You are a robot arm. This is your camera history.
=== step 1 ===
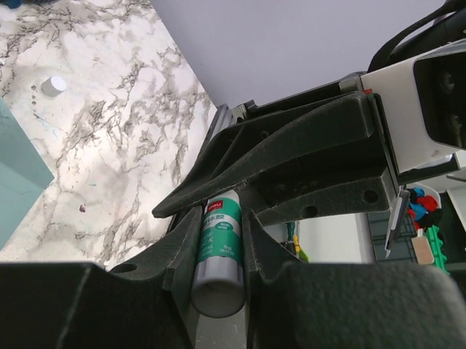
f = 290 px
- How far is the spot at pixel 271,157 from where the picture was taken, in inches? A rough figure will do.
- The spot at pixel 271,157 has a depth from the camera of 6 in.
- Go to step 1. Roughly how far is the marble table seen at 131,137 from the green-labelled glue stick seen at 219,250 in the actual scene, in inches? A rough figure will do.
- The segment joining the marble table seen at 131,137 and the green-labelled glue stick seen at 219,250 has a length of 16 in.
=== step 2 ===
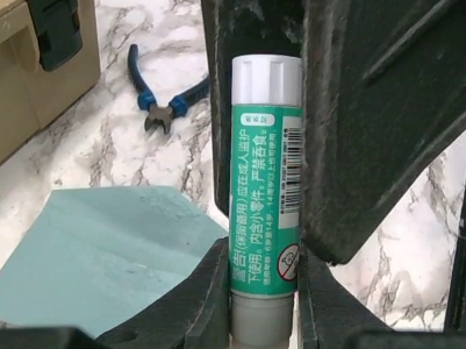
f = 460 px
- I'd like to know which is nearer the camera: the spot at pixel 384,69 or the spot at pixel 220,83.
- Measured from the camera, the closer of the spot at pixel 384,69 and the spot at pixel 220,83 is the spot at pixel 384,69.
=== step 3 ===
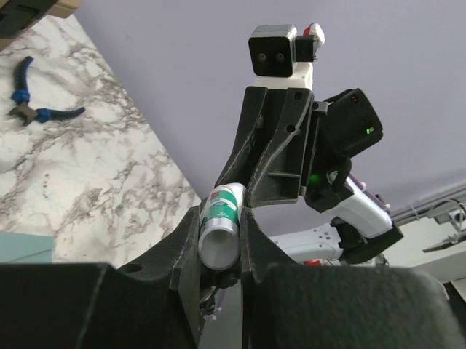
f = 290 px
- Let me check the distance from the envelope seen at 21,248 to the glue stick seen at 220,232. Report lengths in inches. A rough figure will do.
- The actual distance between the envelope seen at 21,248 and the glue stick seen at 220,232 is close to 14 in.
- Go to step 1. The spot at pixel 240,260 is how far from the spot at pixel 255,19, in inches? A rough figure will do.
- The distance from the spot at pixel 255,19 to the spot at pixel 240,260 is 25 in.
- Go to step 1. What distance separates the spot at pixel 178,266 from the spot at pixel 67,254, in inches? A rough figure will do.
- The real-world distance between the spot at pixel 178,266 and the spot at pixel 67,254 is approximately 12 in.
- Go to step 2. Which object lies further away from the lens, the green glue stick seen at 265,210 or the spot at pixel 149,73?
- Between the green glue stick seen at 265,210 and the spot at pixel 149,73, the more distant from the lens is the spot at pixel 149,73.
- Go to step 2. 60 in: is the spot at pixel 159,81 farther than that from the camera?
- Nope
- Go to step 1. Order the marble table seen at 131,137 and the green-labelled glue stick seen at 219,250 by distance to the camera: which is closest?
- Out of the marble table seen at 131,137 and the green-labelled glue stick seen at 219,250, closest to the camera is the green-labelled glue stick.
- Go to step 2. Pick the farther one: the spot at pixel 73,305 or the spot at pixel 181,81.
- Between the spot at pixel 73,305 and the spot at pixel 181,81, the more distant from the lens is the spot at pixel 181,81.
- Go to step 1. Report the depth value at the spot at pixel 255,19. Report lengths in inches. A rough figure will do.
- The spot at pixel 255,19 appears at a camera distance of 24 in.
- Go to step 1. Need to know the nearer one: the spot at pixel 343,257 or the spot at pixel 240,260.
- Of the spot at pixel 343,257 and the spot at pixel 240,260, the one in front from the camera's view is the spot at pixel 240,260.
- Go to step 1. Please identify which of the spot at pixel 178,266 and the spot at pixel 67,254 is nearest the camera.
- Of the spot at pixel 178,266 and the spot at pixel 67,254, the camera is closer to the spot at pixel 178,266.
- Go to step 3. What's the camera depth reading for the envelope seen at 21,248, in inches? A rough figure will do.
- From the lens, the envelope seen at 21,248 is about 14 in away.
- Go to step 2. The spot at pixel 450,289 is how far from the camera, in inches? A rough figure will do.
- The spot at pixel 450,289 sits 18 in from the camera.
